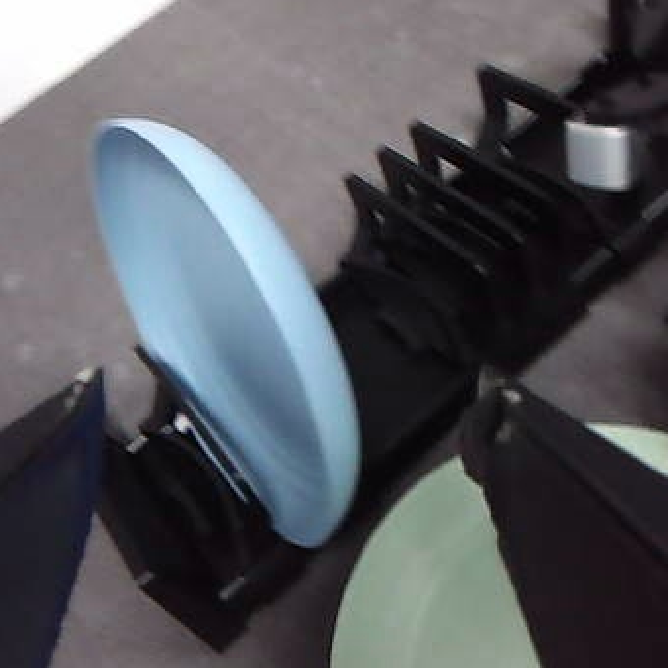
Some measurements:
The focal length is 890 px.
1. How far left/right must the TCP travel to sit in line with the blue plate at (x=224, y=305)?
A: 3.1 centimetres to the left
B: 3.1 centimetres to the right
A
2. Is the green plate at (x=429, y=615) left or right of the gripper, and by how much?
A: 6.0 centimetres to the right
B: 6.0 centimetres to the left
A
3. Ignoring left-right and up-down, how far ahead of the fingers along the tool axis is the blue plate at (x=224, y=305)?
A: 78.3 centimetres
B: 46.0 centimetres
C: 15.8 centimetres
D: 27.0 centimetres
D
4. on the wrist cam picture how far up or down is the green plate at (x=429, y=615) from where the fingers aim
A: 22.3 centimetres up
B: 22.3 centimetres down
B
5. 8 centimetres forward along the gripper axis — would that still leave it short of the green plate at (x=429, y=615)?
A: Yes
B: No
A
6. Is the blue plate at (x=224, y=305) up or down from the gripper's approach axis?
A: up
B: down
B
